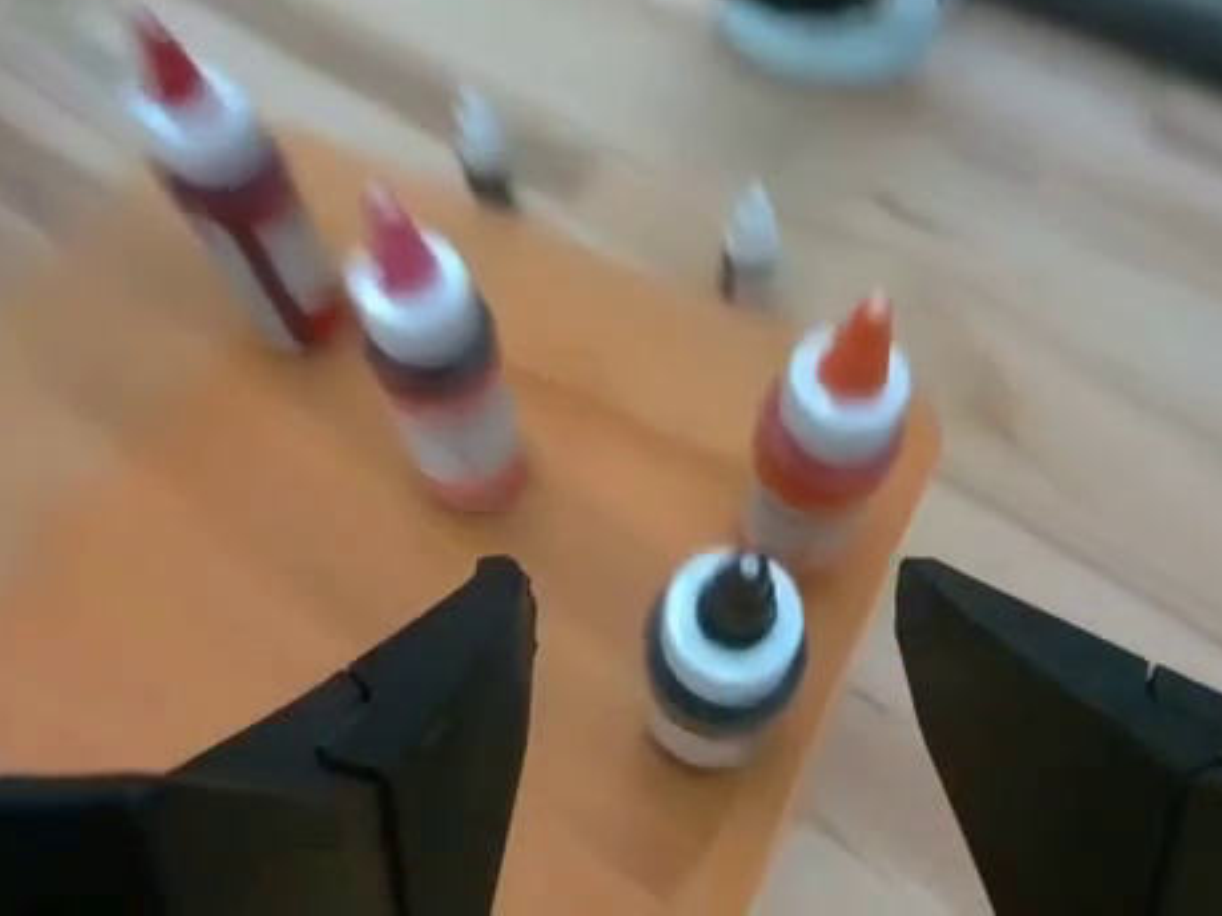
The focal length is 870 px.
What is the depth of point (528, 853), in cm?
23.5
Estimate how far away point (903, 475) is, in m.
0.29
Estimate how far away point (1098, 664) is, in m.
0.07
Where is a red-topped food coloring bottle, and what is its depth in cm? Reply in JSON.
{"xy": [831, 419], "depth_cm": 18.9}
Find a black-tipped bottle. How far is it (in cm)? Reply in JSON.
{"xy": [725, 627], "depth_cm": 16.0}
